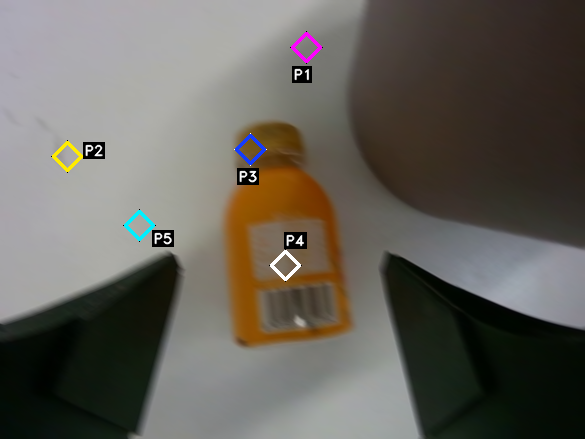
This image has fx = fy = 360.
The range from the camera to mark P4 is 17 centimetres.
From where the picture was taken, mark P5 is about 24 centimetres away.
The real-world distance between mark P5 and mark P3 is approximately 10 centimetres.
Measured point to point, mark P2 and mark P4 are 17 centimetres apart.
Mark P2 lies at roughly 24 centimetres from the camera.
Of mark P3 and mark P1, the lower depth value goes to mark P3.
